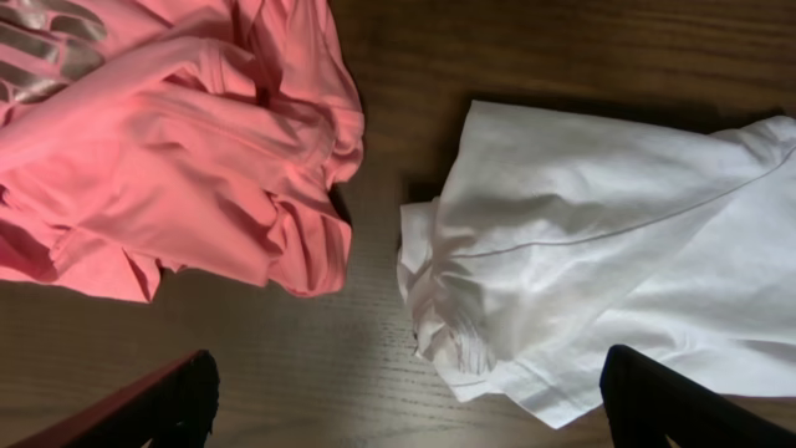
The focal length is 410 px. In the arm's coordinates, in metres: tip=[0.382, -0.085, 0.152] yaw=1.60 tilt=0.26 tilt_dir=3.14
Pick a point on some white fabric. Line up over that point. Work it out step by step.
White fabric: pixel (601, 238)
Going straight down, the gripper lands at: (397, 228)
Offset right in the picture ≈ 0.106 m
Offset up in the picture ≈ 0.004 m
Picture right, in the arm's axes = (cos(yaw), sin(yaw)) = (cos(1.60), sin(1.60)) = (-0.029, 1.000)
Picture up, in the arm's axes = (-sin(yaw), cos(yaw)) = (-1.000, -0.029)
Move = offset right · picture right + offset up · picture up = 0.106 · (-0.029, 1.000) + 0.004 · (-1.000, -0.029) = (-0.007, 0.106) m
Goal = tip + move = (0.382, -0.085) + (-0.007, 0.106) = (0.375, 0.021) m
Length of the move = √((-0.007)² + 0.106²) = 0.106 m
Already lined up (within 0.02 m)? 0.106 ≥ 0.02, so no
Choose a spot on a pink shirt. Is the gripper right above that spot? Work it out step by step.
Pink shirt: pixel (172, 162)
Going straight down, the gripper lands at: (397, 228)
Offset right in the picture ≈ -0.113 m
Offset up in the picture ≈ 0.042 m
Picture right, in the arm's axes = (cos(yaw), sin(yaw)) = (cos(1.60), sin(1.60)) = (-0.029, 1.000)
Picture up, in the arm's axes = (-sin(yaw), cos(yaw)) = (-1.000, -0.029)
Move = offset right · picture right + offset up · picture up = -0.113 · (-0.029, 1.000) + 0.042 · (-1.000, -0.029) = (-0.039, -0.114) m
Goal = tip + move = (0.382, -0.085) + (-0.039, -0.114) = (0.343, -0.199) m
Length of the move = √((-0.039)² + (-0.114)²) = 0.120 m
Lined up (within 0.02 m)? 0.120 ≥ 0.02, so no
